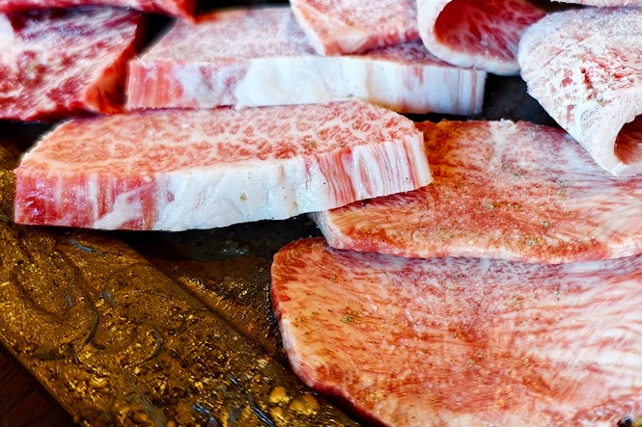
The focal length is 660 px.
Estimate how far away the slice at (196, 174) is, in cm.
17.9
